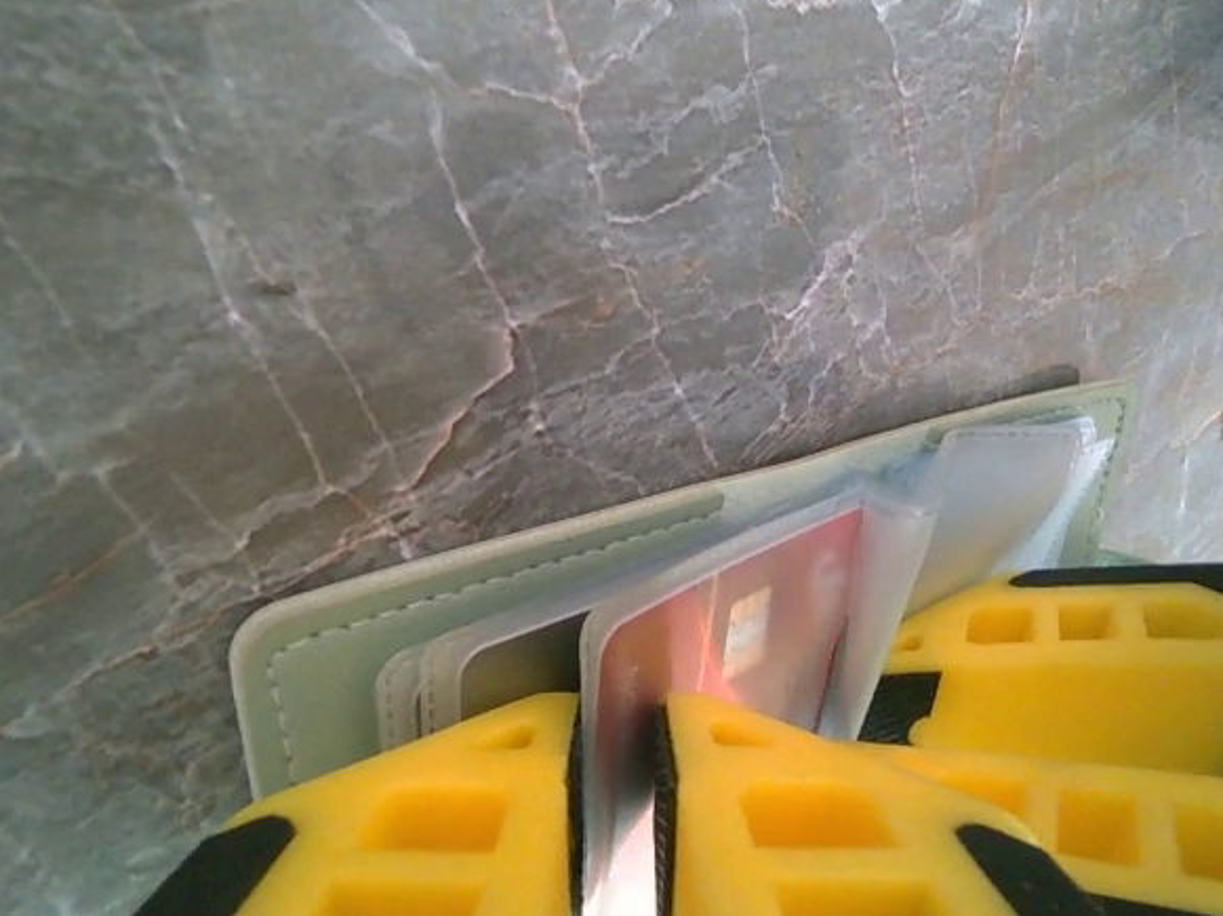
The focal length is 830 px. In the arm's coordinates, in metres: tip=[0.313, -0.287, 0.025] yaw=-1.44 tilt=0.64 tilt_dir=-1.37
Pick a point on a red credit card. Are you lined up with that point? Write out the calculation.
Red credit card: pixel (758, 626)
Where the gripper would land if lowered straight down: (621, 731)
Gap right in the picture ≈ 0.022 m
Gap up in the picture ≈ 0.004 m
Picture right, in the arm's axes = (cos(yaw), sin(yaw)) = (cos(-1.44), sin(-1.44)) = (0.130, -0.991)
Picture up, in the arm's axes = (-sin(yaw), cos(yaw)) = (0.991, 0.130)
Move = gap right × picture right + gap up × picture up = 0.022 × (0.130, -0.991) + 0.004 × (0.991, 0.130) = (0.007, -0.021) m
New position = tip + move = (0.313, -0.287) + (0.007, -0.021) = (0.320, -0.308) m
Length of the move = √(0.007² + (-0.021)²) = 0.022 m
Lined up (within 0.02 m)? 0.022 ≥ 0.02, so no
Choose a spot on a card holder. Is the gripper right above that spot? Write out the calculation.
Card holder: pixel (325, 655)
Where the gripper would land if lowered straight down: (621, 731)
Gap right in the picture ≈ -0.028 m
Gap up in the picture ≈ 0.018 m
Picture right, in the arm's axes = (cos(yaw), sin(yaw)) = (cos(-1.44), sin(-1.44)) = (0.130, -0.991)
Picture up, in the arm's axes = (-sin(yaw), cos(yaw)) = (0.991, 0.130)
Move = gap right × picture right + gap up × picture up = -0.028 × (0.130, -0.991) + 0.018 × (0.991, 0.130) = (0.014, 0.030) m
New position = tip + move = (0.313, -0.287) + (0.014, 0.030) = (0.327, -0.257) m
Length of the move = √(0.014² + 0.030²) = 0.033 m
Lined up (within 0.02 m)? 0.033 ≥ 0.02, so no
